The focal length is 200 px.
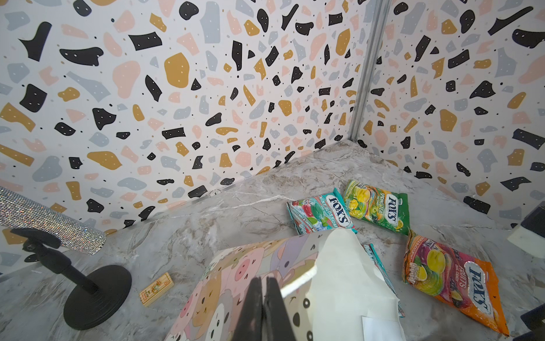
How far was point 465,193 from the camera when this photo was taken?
0.594m

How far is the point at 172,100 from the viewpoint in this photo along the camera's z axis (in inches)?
18.16

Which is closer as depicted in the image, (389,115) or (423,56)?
(423,56)

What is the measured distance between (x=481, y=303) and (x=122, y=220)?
0.817 metres

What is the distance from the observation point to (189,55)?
43.8 cm

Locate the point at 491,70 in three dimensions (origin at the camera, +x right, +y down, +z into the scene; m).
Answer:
(0.520, -0.222, 0.492)

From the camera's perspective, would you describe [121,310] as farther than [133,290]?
No

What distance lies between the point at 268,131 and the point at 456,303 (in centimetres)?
56.6

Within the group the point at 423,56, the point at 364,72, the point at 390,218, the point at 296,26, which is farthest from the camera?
the point at 364,72

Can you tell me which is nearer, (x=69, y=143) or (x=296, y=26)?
(x=69, y=143)

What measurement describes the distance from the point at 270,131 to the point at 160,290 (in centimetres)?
49.3

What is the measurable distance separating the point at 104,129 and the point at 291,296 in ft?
1.644

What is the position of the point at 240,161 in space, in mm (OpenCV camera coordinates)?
(-109, -24, 644)

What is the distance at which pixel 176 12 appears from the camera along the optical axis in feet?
1.294

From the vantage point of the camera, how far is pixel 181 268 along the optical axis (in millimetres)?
426

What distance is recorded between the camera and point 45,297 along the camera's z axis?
1.261 feet

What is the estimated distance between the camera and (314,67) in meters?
0.622

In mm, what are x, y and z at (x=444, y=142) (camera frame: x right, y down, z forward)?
(516, -77, 607)

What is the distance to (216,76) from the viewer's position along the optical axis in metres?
0.487

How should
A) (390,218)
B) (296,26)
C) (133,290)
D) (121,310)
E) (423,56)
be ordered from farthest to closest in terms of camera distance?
1. (423,56)
2. (296,26)
3. (390,218)
4. (133,290)
5. (121,310)

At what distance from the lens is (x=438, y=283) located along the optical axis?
36.1cm

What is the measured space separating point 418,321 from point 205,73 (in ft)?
2.106

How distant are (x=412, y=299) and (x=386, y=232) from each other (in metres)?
0.144
